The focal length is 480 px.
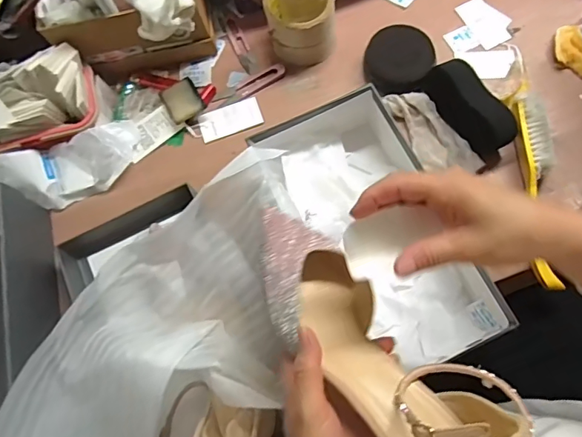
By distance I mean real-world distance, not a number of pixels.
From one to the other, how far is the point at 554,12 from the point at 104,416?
2.337 ft

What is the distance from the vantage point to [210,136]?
0.626 metres

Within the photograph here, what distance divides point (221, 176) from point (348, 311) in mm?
197

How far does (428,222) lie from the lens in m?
0.354

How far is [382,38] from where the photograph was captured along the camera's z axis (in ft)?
1.941

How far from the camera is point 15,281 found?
0.524 m

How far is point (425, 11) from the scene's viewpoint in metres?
0.639

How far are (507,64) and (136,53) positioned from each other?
48.6cm

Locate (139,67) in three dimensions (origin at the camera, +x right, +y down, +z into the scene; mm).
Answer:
(-201, -203, 651)

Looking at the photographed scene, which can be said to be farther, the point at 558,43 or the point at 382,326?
the point at 558,43

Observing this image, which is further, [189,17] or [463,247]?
[189,17]

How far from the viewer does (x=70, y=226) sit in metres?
0.605

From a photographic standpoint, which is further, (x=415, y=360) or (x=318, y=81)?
(x=318, y=81)

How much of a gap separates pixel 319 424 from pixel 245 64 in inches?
18.85

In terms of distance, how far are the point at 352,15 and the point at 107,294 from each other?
477 millimetres

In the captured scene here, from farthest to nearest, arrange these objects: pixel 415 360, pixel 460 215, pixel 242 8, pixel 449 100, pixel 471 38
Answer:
pixel 242 8, pixel 471 38, pixel 449 100, pixel 415 360, pixel 460 215

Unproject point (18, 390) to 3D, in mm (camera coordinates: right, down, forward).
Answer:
(-230, 145, 449)

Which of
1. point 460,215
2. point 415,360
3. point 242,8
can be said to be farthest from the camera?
point 242,8

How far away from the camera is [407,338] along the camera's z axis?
0.511 meters

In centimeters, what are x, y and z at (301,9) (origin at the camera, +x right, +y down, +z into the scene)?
(1.3, -25.8, 57.3)

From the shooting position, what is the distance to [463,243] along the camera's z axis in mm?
322

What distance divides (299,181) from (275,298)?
198mm

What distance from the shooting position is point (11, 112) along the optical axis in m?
0.591
